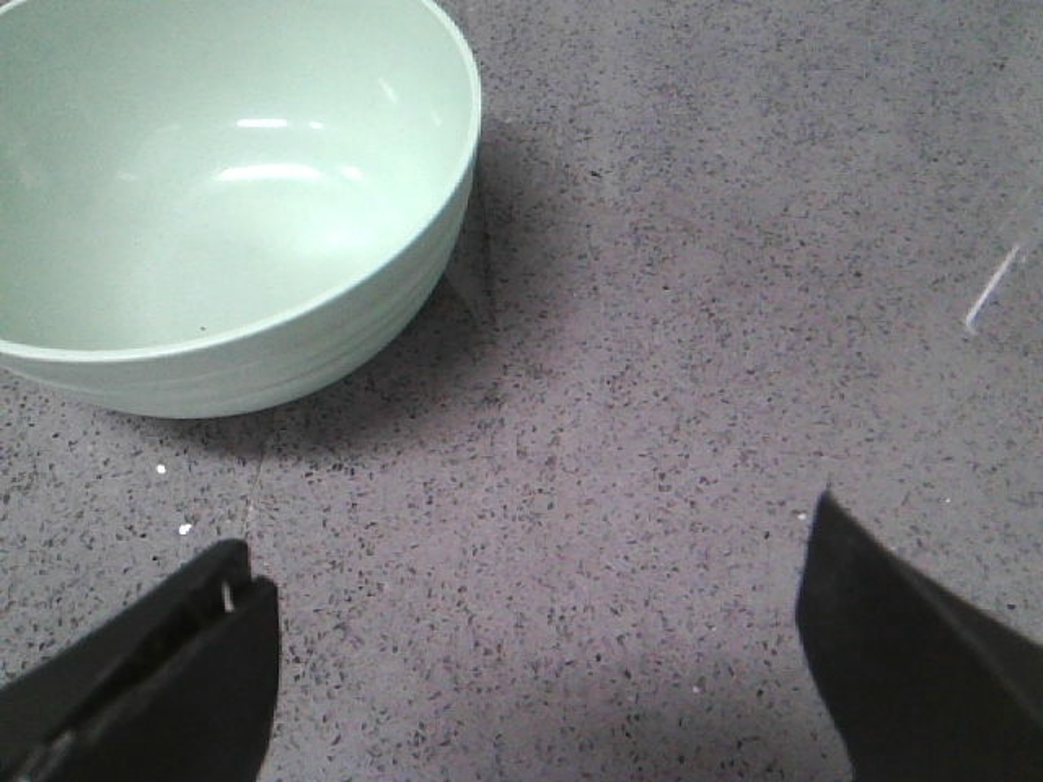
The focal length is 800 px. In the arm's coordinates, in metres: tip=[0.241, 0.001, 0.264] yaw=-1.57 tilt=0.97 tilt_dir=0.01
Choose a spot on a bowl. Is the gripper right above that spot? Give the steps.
Bowl: pixel (237, 175)
Spot straight below the gripper: (548, 770)
Offset right in the picture ≈ -0.129 m
Offset up in the picture ≈ 0.234 m
Picture right, in the arm's axes = (cos(yaw), sin(yaw)) = (cos(-1.57), sin(-1.57)) = (0.001, -1.000)
Picture up, in the arm's axes = (-sin(yaw), cos(yaw)) = (1.000, 0.001)
Move = offset right × picture right + offset up × picture up = -0.129 × (0.001, -1.000) + 0.234 × (1.000, 0.001) = (0.234, 0.129) m
Target = tip + move = (0.241, 0.001) + (0.234, 0.129) = (0.475, 0.130) m
Length of the move = √(0.234² + 0.129²) = 0.267 m
Lined up (within 0.02 m)? 0.267 ≥ 0.02, so no
